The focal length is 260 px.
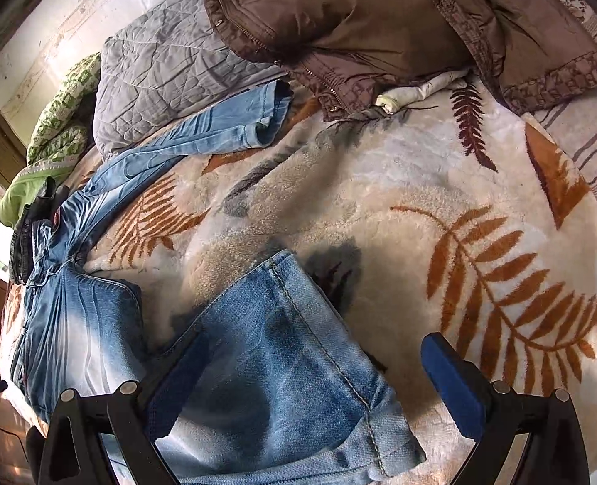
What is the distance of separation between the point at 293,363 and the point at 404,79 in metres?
0.308

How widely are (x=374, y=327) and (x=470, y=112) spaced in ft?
0.893

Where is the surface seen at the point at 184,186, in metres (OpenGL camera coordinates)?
(-0.137, 0.068, -0.280)

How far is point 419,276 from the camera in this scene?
146mm

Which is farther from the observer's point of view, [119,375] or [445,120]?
[445,120]

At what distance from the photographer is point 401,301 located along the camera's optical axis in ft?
0.466

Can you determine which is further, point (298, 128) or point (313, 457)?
point (298, 128)

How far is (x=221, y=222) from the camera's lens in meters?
0.177

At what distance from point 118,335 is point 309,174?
184 millimetres

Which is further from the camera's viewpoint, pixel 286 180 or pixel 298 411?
pixel 286 180

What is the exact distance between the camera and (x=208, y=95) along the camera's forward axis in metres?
0.373

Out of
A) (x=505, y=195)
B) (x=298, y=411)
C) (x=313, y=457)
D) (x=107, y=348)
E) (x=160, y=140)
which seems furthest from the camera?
(x=160, y=140)

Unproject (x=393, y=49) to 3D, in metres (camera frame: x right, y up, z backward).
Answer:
(0.100, 0.217, -0.208)

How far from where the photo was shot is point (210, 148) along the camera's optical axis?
0.903 feet

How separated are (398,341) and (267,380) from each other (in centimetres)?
7.6

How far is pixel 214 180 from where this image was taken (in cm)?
26.7

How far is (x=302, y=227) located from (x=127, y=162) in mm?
319

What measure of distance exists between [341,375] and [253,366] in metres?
0.052

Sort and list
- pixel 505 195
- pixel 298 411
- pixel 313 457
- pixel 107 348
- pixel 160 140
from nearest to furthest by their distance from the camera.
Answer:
pixel 313 457
pixel 298 411
pixel 107 348
pixel 505 195
pixel 160 140

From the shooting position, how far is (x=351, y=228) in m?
0.182

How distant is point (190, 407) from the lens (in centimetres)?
11.2

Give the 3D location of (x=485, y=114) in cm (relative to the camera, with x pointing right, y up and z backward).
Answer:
(22.5, 16.4, -22.3)

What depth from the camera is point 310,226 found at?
19.3 centimetres
